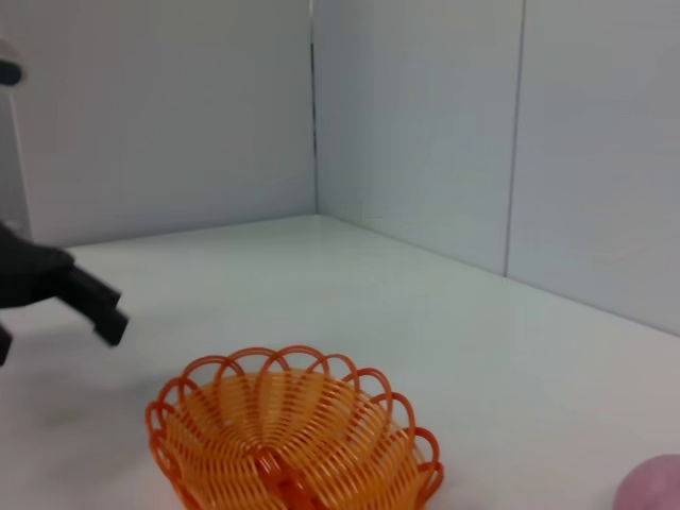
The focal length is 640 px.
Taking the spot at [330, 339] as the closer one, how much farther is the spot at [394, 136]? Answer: That's about 0.269 metres.
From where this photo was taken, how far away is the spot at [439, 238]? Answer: 0.739 metres from the camera.
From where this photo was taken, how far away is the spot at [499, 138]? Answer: Estimated at 0.632 metres.
